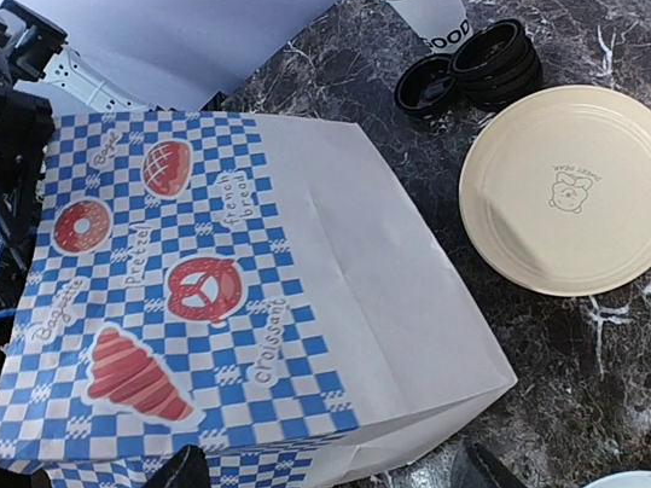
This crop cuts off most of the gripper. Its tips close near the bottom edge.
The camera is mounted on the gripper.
Question: Compared with the jaws, is the bag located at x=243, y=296 on the left or the right?
Answer: Left

Question: What is the depth gap between the gripper fingertips and the bag, along the approach direction only? A rough figure will do.
Answer: 0.13 m

